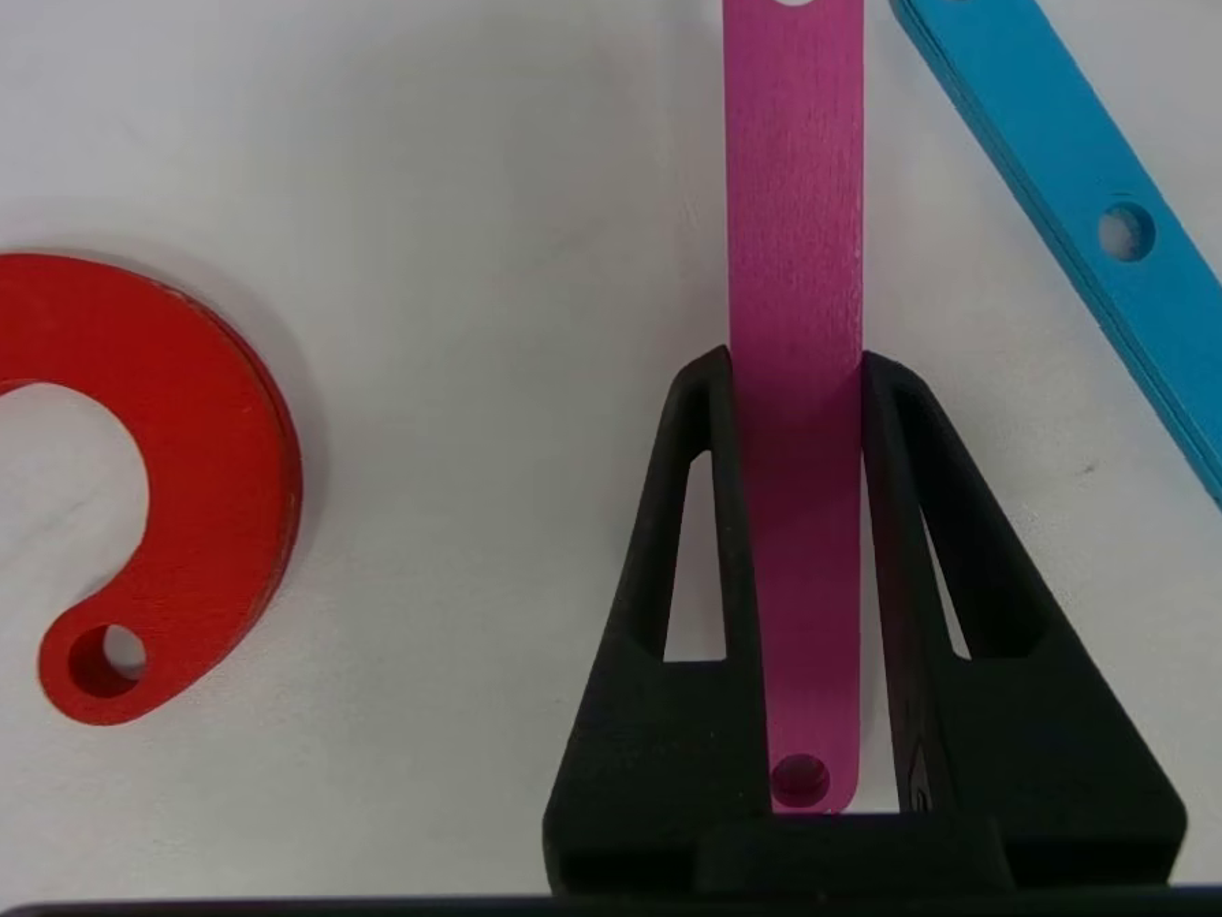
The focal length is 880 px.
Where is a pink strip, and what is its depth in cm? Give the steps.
Position in the image: (793, 138)
Edges: (734, 373), (860, 373)
Span in pixels = 860 - 734 = 126 px
Physical span ≈ 1.7 cm
Distance = focal length * physical span / span in pixels = 880 * 1.7 / 126 = 11.9 cm
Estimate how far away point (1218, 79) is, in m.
0.156
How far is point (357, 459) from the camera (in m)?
0.135
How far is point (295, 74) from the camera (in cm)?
13.8
